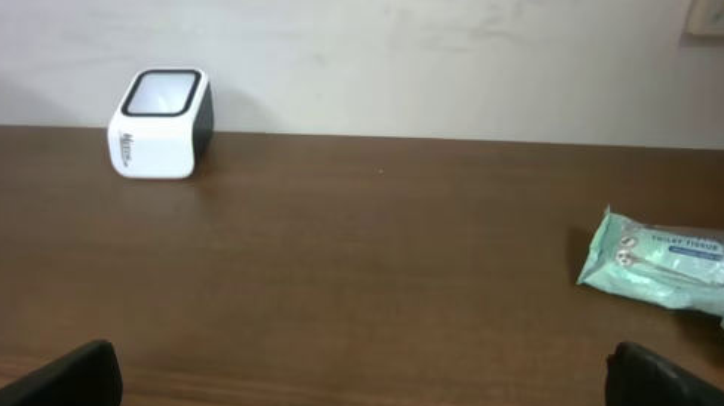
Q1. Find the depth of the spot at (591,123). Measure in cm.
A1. 60.0 centimeters

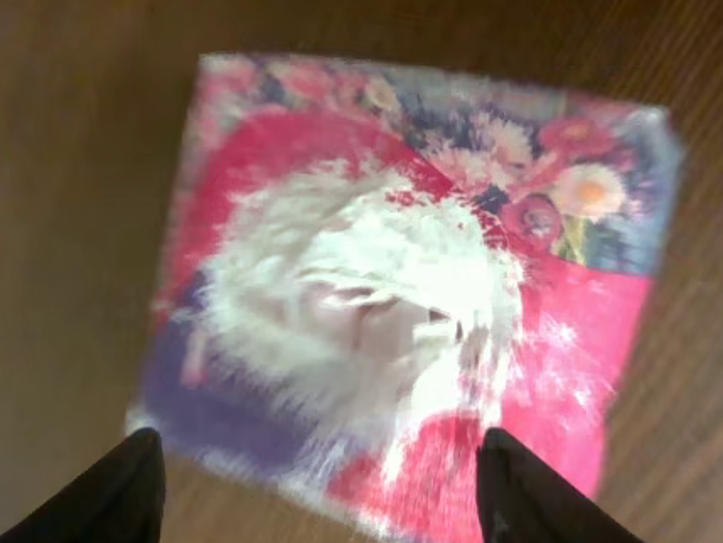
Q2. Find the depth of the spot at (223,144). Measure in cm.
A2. 14.3 centimeters

